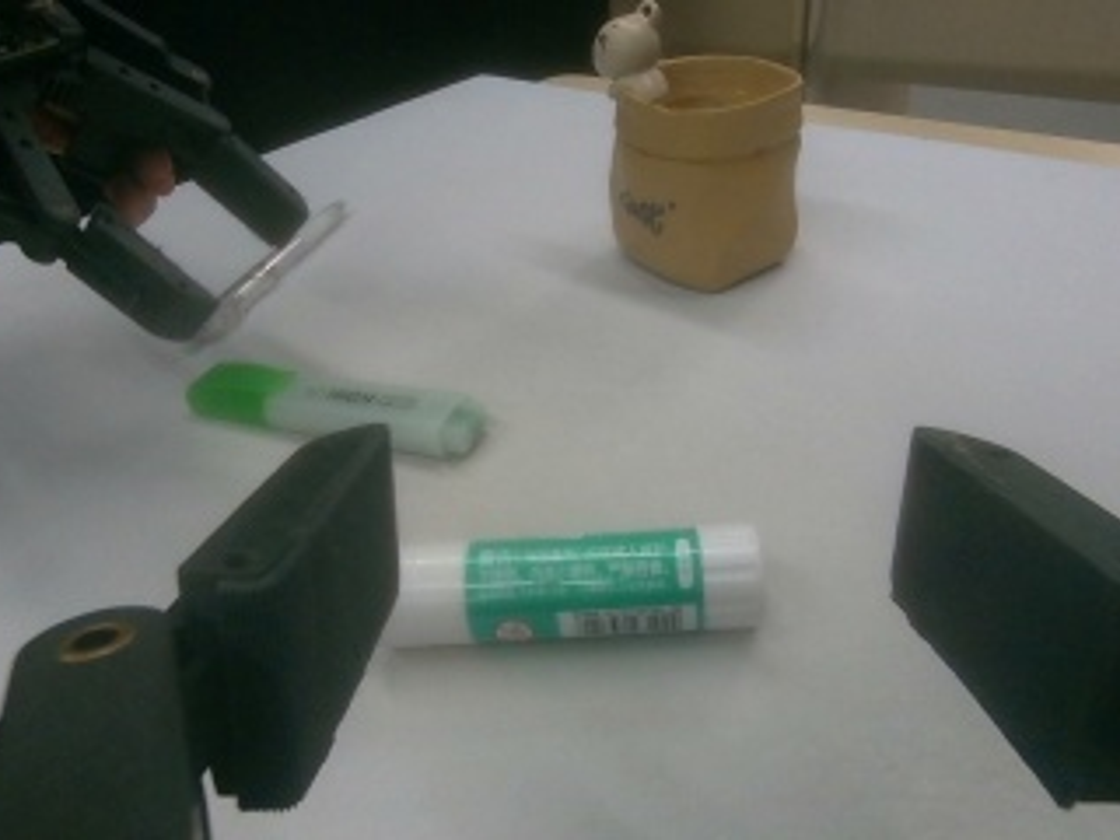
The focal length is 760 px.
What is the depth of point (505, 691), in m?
0.189
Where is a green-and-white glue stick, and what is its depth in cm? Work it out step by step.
Position in the image: (572, 586)
Edges: (570, 538), (576, 639)
Apparent span = √((576 − 570)² + (639 − 538)²) = 101 px
Physical span ≈ 2.4 cm
Distance from the camera = focal length × physical span / apparent span = 760 × 2.4 / 101 = 18.1 cm
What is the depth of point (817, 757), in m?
0.167
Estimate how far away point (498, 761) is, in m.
0.175
